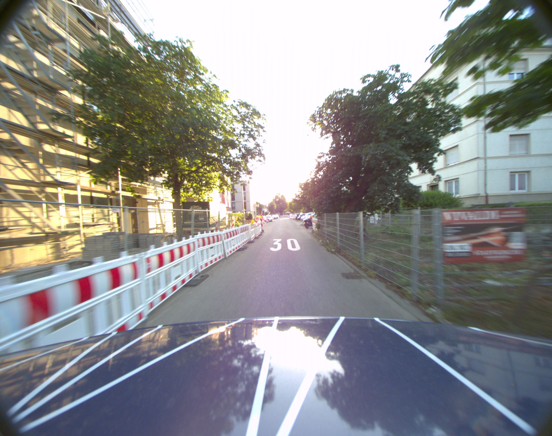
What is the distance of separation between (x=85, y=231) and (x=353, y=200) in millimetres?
14476

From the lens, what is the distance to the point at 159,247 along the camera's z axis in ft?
27.0

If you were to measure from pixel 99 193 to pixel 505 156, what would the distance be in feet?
94.2

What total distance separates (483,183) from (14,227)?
2880 centimetres

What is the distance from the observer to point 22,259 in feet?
26.0

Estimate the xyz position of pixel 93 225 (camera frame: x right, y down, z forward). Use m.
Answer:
(-10.27, 0.27, 10.83)

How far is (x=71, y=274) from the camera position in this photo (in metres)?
6.43

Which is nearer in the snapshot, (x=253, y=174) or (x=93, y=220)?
(x=93, y=220)

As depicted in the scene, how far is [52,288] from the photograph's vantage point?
1.80 metres

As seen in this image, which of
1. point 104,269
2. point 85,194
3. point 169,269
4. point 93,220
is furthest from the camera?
point 85,194

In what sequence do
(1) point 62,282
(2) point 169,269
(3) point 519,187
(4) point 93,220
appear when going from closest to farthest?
1. (2) point 169,269
2. (1) point 62,282
3. (4) point 93,220
4. (3) point 519,187

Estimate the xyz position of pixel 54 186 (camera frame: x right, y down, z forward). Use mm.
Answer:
(-8678, -1303, 7549)

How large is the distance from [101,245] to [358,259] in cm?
887

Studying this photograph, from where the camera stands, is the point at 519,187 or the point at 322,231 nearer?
the point at 322,231

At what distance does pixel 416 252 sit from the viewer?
316 cm

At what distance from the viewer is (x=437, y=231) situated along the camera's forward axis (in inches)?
118

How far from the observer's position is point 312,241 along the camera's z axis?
11.9m

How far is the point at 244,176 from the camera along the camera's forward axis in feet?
39.9

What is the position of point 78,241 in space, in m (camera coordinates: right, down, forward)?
(-10.32, 1.08, 10.09)

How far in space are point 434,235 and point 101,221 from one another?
16.1m

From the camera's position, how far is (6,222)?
7550 millimetres

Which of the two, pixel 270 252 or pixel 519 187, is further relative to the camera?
pixel 519 187

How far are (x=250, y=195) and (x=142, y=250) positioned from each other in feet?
176
